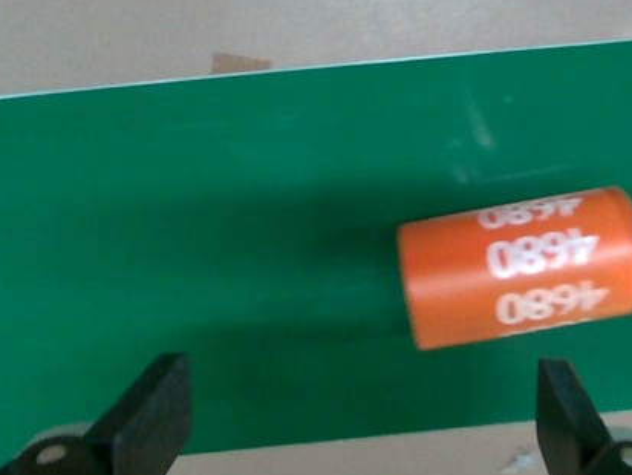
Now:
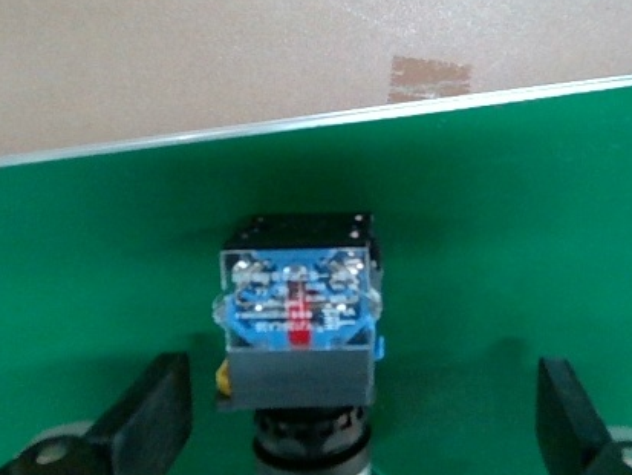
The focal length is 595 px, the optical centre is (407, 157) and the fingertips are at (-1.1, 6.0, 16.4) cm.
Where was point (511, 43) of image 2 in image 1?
[302, 45]
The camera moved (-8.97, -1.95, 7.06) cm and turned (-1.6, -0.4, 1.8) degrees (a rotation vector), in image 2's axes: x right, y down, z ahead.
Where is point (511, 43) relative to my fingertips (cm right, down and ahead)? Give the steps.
In image 1: (302, 45)
Lens distortion: small
Without the rotation = (302, 45) rotated by (1.6, 0.4, -1.8) degrees = (302, 31)
Parallax in x = 302 - 511 = -209 px
Pixels from centre = 302 - 407 = -105 px
Depth = (focal length * move right - pixels from centre * move ahead) / parallax = (595 * (-8.97) - (-105) * 7.06) / (-209) = (-5337.15 - (-741.3)) / (-209) = -4595.85 / (-209) = 22.0 cm
Right of the camera = (x - centre x) * depth / focal length = (511 - 407) * 22.0 / 595 = 3.8 cm
Down from the camera = (y - centre y) * depth / focal length = (43 - 157) * 22.0 / 595 = -4.2 cm
From the fingertips = (right, down, depth) - fingertips = (3.8, -4.2, 22.0) - (-1.1, 6.0, 16.4) = (4.9, -10.2, 5.6) cm
Between the fingers? no
